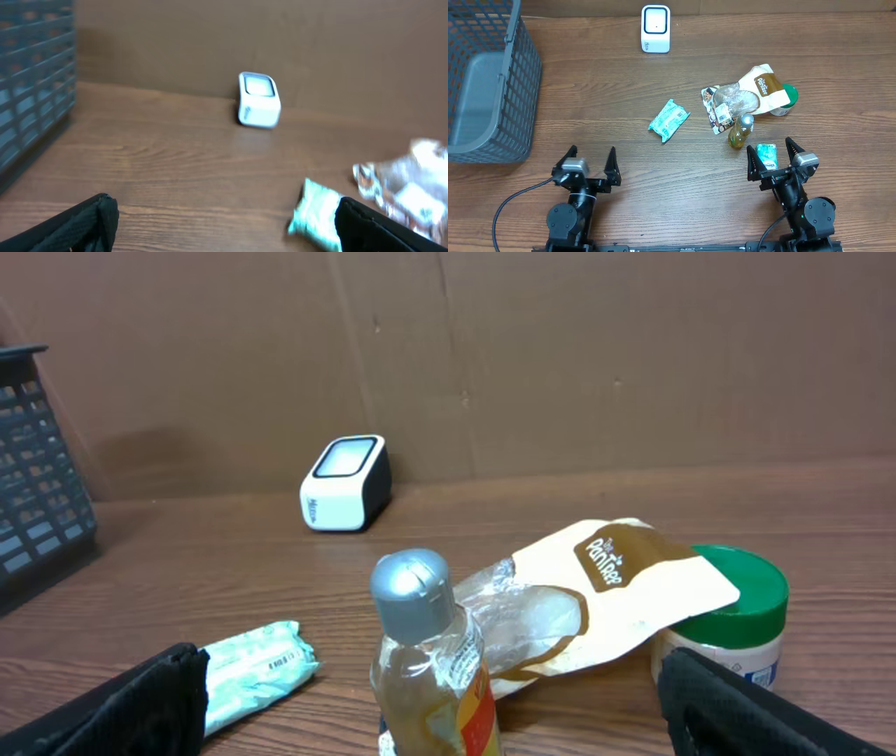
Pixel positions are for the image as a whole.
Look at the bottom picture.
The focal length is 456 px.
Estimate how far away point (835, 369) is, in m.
0.481
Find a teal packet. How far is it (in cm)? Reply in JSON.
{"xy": [259, 666], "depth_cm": 34.3}
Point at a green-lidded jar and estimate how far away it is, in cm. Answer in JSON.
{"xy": [728, 608], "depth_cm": 23.1}
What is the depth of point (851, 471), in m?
0.485
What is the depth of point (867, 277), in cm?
44.2
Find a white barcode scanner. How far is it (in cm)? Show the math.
Location: (345, 482)
Opposite edges: (302, 483), (391, 483)
Size in pixels = 391 - 302 = 89 px
Physical size: about 11.6 cm
Distance = focal length * physical size / size in pixels = 456 * 11.6 / 89 = 59.4 cm
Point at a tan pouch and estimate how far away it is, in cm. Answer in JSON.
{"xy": [615, 588], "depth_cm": 27.5}
